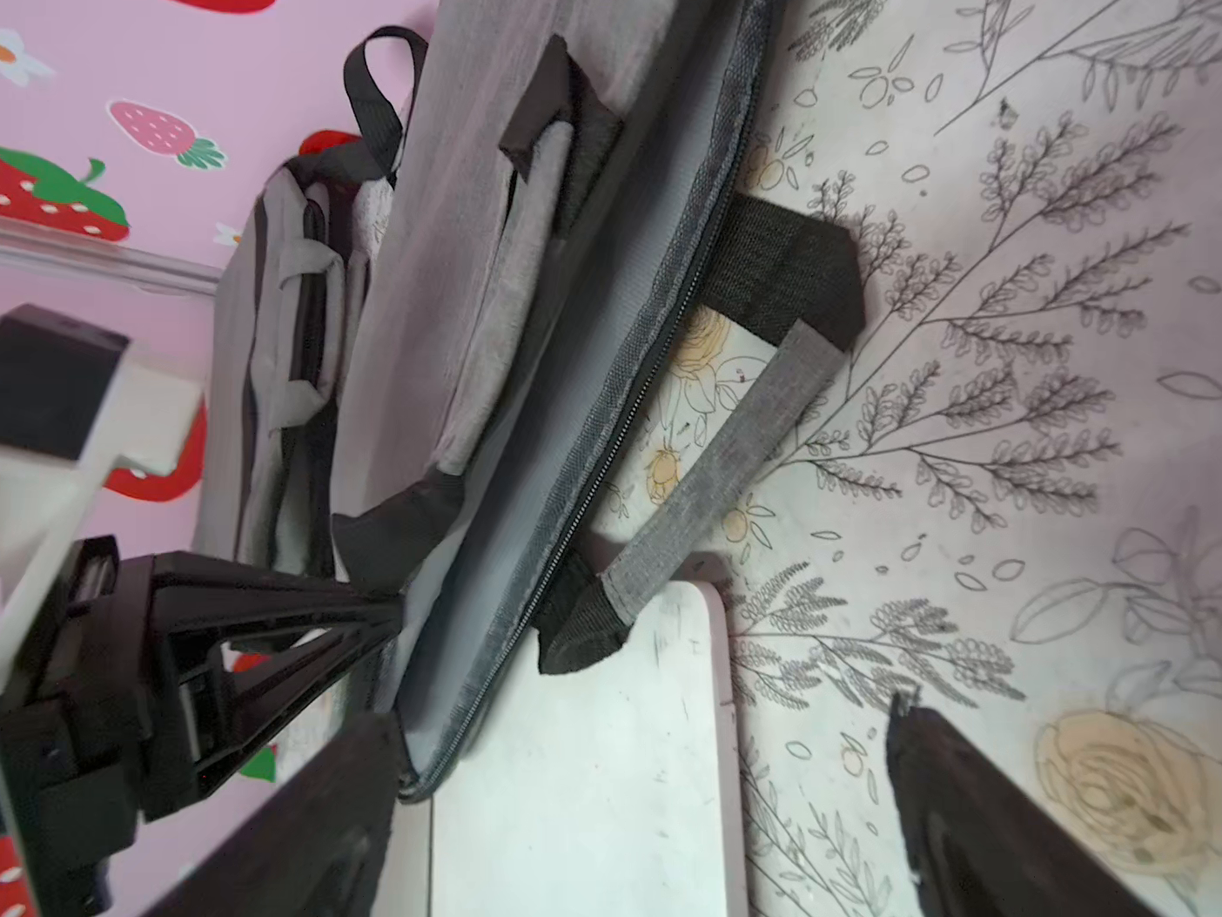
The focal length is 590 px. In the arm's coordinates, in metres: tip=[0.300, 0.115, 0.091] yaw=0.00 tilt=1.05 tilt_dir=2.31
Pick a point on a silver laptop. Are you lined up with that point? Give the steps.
Silver laptop: at (585, 774)
Spot straight below the gripper: (645, 751)
Gap right in the image ~ -0.116 m
Gap up in the image ~ -0.043 m
Image right, in the arm's axes = (cos(yaw), sin(yaw)) = (cos(0.00), sin(0.00)) = (1.000, 0.000)
Image up, in the arm's axes = (-sin(yaw), cos(yaw)) = (0.000, 1.000)
Move = gap right * image right + gap up * image up = -0.116 * (1.000, 0.000) + (-0.043) * (0.000, 1.000) = (-0.116, -0.043) m
Target = tip + move = (0.300, 0.115) + (-0.116, -0.043) = (0.184, 0.072) m
Distance to move = sqrt((-0.116)**2 + (-0.043)**2) = 0.124 m
Lined up (within 0.02 m)? 0.124 >= 0.02, so no
